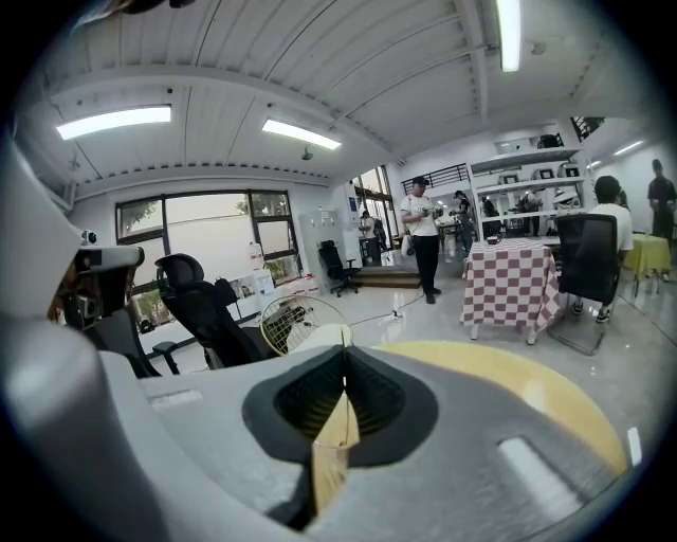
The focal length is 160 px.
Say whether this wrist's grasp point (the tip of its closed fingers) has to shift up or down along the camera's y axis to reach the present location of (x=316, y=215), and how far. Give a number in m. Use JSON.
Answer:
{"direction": "up", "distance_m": 1.227}

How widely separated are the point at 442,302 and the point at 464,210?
2.840m

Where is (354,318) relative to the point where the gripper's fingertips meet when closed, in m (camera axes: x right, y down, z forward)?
(0.197, 0.643, 2.055)

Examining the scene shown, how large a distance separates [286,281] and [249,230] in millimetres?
1511

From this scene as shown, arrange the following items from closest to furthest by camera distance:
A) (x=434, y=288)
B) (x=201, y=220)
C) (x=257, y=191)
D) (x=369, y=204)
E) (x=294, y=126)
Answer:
(x=294, y=126) → (x=434, y=288) → (x=201, y=220) → (x=257, y=191) → (x=369, y=204)

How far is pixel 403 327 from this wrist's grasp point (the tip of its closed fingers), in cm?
179.6

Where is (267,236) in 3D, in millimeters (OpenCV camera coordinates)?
(-1750, -743, 3544)

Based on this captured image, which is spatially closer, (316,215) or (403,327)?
(403,327)

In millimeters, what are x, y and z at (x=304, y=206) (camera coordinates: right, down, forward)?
(-958, -1579, 3928)

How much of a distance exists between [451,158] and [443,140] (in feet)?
14.137

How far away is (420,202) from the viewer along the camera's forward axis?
205.6 centimetres

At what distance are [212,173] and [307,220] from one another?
2.146 meters

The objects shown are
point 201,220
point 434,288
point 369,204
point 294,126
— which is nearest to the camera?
point 294,126

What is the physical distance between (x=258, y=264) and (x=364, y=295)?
206.3 cm

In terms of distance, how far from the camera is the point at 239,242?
3.118 meters

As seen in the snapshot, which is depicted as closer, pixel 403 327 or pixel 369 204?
pixel 403 327

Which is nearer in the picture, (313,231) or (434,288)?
(434,288)

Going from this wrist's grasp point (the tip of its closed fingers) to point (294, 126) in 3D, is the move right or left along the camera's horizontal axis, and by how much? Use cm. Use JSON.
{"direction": "left", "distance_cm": 56.4}

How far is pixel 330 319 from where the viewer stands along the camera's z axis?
233.2 centimetres

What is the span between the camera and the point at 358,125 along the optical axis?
2118 millimetres

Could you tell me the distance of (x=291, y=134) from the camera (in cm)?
167.0

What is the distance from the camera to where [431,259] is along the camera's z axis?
6.942 ft

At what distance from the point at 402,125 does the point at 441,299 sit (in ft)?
10.041

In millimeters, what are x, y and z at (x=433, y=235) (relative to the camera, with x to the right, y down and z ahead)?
(1282, -454, 2034)

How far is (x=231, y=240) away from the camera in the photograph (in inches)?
118.03

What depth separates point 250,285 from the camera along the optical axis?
10.371 ft

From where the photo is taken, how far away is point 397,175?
6.276m
